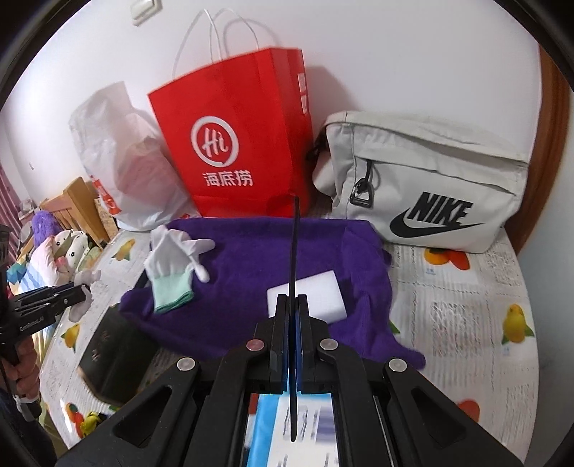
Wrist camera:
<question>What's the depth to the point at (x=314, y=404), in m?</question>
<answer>It's about 0.137 metres away.</answer>
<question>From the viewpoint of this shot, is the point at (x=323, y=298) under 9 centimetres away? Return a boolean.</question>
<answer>false</answer>
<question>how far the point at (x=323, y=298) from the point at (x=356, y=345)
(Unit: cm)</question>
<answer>That's roughly 5.9 centimetres.</answer>
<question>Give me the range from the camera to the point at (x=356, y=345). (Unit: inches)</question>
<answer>About 7.6 inches.</answer>
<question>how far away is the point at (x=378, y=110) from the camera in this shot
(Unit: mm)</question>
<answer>303 millimetres, roughly.</answer>
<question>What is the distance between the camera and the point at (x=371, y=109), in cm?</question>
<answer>Around 30.4 centimetres.</answer>
